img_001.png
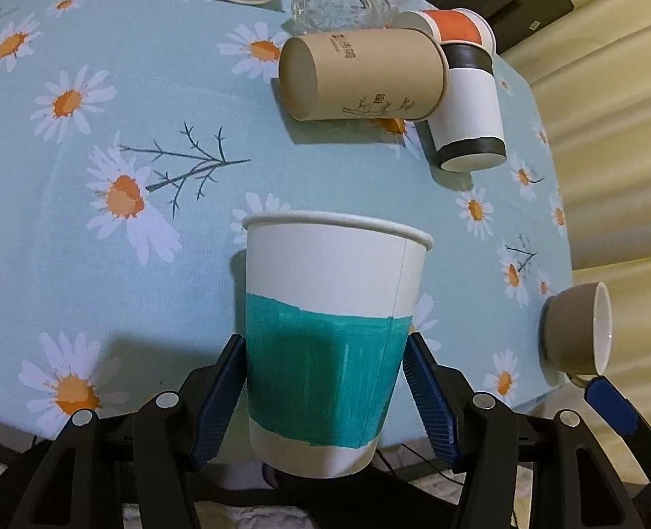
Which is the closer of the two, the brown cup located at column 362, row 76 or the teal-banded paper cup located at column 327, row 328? The teal-banded paper cup.
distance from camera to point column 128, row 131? ~0.129 m.
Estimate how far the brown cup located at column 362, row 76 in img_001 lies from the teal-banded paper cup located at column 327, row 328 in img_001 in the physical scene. ~0.128 m.
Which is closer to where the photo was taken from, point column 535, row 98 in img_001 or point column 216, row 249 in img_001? Point column 216, row 249 in img_001.
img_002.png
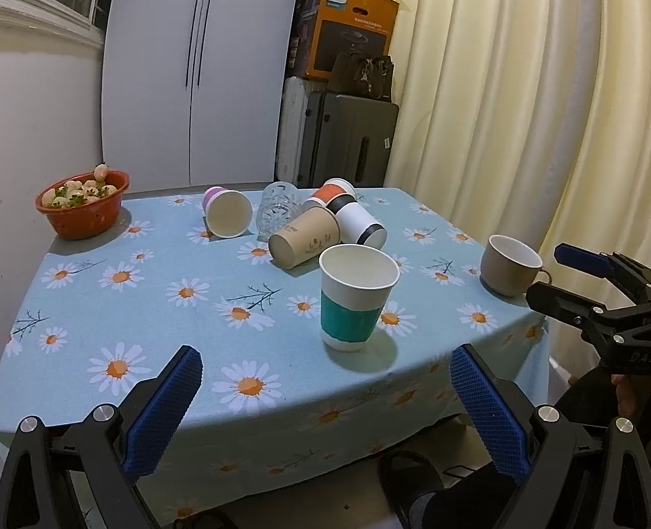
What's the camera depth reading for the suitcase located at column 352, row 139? ~1.323 m.
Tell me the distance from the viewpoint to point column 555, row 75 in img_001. ~0.683 m.
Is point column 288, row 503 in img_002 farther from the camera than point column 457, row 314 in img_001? Yes.
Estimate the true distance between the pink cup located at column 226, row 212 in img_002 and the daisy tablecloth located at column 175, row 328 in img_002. ~0.213 m.
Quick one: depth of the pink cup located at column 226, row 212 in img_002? ~0.453 m.
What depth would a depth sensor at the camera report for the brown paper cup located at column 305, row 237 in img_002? ~0.408 m.
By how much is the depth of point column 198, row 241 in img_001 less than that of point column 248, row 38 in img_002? 1.141 m.
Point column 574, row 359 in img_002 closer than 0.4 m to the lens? No.
